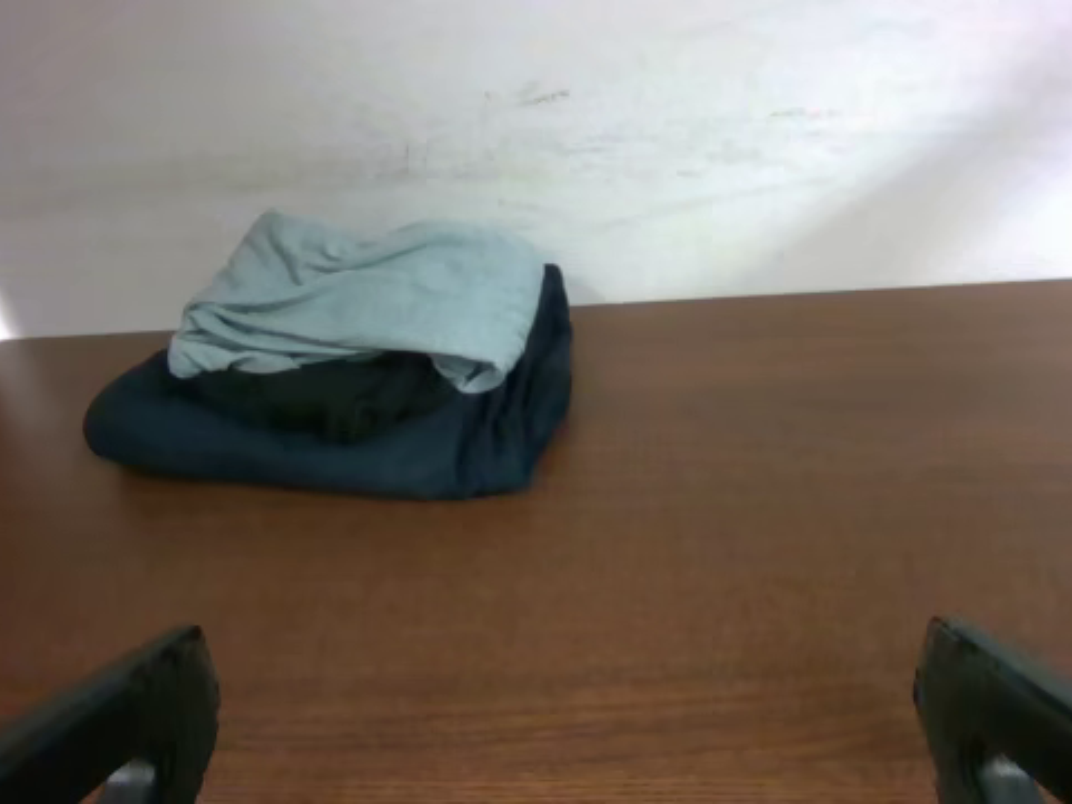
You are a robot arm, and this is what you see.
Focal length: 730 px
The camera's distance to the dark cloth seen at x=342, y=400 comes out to 406 millimetres.
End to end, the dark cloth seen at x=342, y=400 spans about 134 millimetres.
